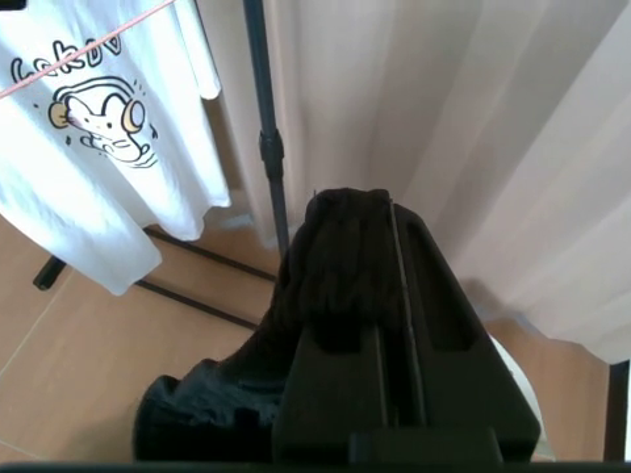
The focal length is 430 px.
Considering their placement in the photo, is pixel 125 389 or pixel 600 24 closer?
pixel 600 24

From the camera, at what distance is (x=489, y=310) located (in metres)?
1.28

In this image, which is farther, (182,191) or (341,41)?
(182,191)

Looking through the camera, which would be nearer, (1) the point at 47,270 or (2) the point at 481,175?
(2) the point at 481,175

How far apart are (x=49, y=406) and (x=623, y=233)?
1.44 metres

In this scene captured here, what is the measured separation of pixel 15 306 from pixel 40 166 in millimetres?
871

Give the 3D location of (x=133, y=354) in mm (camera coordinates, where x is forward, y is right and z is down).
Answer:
(1264, -517, 336)

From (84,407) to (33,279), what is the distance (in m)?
0.44

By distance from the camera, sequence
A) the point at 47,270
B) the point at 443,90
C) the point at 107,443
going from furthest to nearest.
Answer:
the point at 47,270
the point at 107,443
the point at 443,90

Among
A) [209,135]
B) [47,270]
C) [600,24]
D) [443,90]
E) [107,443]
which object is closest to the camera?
[600,24]

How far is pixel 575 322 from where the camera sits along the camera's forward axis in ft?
3.73

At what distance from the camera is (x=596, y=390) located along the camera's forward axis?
1.21 metres

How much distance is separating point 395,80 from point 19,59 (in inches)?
20.97

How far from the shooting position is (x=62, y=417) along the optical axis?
1.19 metres

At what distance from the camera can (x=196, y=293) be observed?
134.4 cm

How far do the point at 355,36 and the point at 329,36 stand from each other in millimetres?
41

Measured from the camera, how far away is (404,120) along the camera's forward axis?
74.8cm

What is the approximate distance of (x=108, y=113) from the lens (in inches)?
27.14

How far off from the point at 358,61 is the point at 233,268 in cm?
84.9

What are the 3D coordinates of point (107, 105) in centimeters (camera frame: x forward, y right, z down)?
(67.9, -31.7, -20.0)

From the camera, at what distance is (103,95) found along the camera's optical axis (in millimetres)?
663

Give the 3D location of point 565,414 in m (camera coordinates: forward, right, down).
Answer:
(1.183, 0.725, 0.516)

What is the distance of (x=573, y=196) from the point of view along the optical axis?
73.2 centimetres
